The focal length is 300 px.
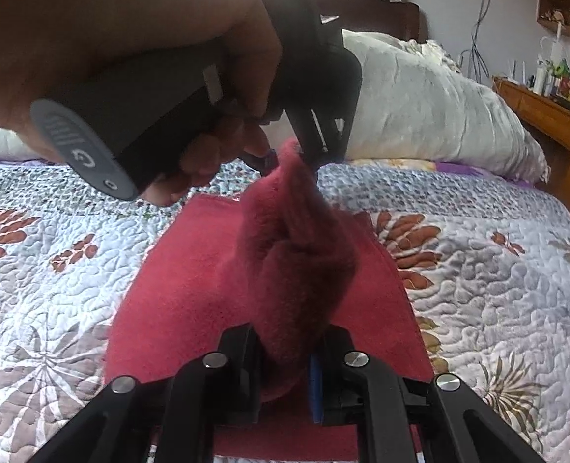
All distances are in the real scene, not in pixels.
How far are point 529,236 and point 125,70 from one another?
0.540m

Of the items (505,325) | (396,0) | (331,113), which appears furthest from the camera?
(396,0)

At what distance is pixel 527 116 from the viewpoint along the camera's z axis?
1359 mm

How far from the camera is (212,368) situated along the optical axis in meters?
0.075

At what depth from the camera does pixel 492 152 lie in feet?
1.837

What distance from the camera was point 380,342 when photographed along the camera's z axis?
23.7 centimetres

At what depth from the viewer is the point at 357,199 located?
0.447m

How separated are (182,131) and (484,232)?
443 mm

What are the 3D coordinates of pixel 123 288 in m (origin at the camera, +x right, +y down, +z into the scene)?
(-0.178, 0.064, 0.295)

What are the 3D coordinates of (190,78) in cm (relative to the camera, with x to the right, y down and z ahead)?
(-2.8, -4.5, 7.8)

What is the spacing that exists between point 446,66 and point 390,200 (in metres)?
0.754

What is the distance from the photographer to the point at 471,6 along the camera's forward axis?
1.309 metres

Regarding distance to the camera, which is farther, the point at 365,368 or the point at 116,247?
the point at 116,247

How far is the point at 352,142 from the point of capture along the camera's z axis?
22.13 inches

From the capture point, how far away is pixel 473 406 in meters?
0.054

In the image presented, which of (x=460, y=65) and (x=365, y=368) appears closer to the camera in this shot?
(x=365, y=368)

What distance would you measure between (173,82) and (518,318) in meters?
0.368

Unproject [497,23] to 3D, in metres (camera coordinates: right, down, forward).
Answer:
(1.516, -1.464, 1.341)

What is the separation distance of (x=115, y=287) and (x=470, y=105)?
74.0cm

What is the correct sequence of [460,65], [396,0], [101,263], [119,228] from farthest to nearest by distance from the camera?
[460,65] > [396,0] > [119,228] > [101,263]

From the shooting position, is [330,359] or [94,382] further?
[94,382]

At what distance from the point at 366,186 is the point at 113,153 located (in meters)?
0.448

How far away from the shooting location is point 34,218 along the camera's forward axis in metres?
0.368
